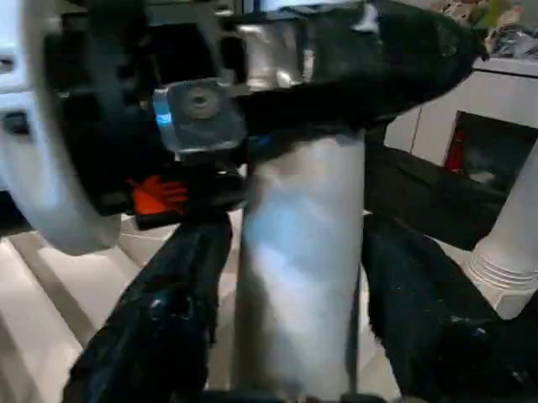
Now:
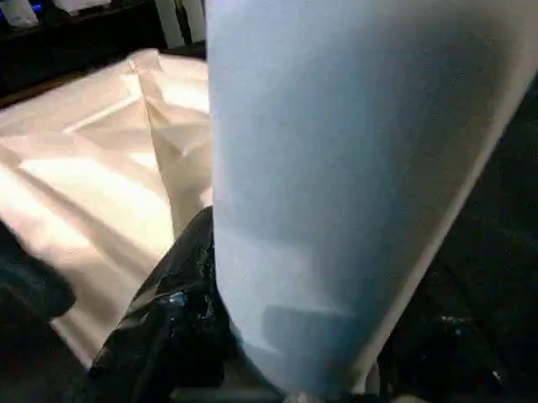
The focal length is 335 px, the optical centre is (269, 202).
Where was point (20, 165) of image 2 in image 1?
[39, 250]
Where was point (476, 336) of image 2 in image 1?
on the gripper
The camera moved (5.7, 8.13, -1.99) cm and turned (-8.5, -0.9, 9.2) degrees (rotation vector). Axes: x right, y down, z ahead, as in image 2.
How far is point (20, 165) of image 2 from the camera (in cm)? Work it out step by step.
Match in image 1: (39, 250)
Lens distortion: small
With the camera's turn undone = (39, 250) rotated by (8.5, 0.9, -9.2) degrees = (57, 235)
Shift in y = 235 - 165 = 70 px
Pixels from centre = 235 - 202 = 33 px
Depth = (focal length * move down - pixels from centre * move ahead) / shift = (335 * 8.13 - 33 * (-1.99)) / 70 = (2723.55 - (-65.67)) / 70 = 2789.22 / 70 = 39.8 cm
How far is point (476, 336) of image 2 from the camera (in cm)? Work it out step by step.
Match in image 1: it moves with the camera, so can't triangulate
Depth: about 6.0 cm
